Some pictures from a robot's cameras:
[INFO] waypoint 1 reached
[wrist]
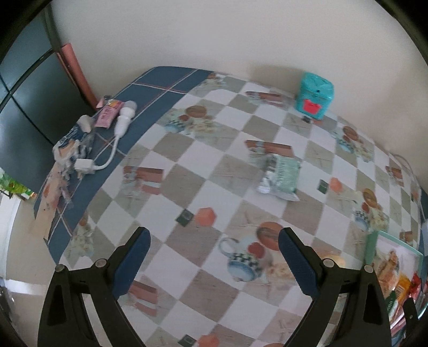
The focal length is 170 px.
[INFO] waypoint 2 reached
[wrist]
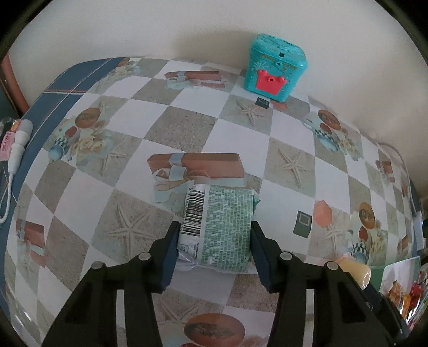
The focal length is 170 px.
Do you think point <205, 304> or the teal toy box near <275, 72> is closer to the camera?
point <205, 304>

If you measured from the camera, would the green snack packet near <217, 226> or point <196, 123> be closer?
the green snack packet near <217, 226>

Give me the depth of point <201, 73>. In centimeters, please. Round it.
approximately 23 cm

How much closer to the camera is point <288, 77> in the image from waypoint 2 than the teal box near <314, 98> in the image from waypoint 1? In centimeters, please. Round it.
10 cm

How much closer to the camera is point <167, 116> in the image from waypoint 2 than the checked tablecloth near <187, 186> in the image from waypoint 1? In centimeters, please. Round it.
9 cm

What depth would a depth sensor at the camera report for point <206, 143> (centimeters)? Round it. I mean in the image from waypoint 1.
approximately 31 cm

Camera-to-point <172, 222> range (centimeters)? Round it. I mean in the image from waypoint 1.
approximately 24 cm

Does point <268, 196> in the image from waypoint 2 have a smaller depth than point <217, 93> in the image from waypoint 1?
yes

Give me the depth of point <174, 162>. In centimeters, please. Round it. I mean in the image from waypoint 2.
approximately 16 cm

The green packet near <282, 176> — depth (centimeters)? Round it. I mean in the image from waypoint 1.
approximately 24 cm

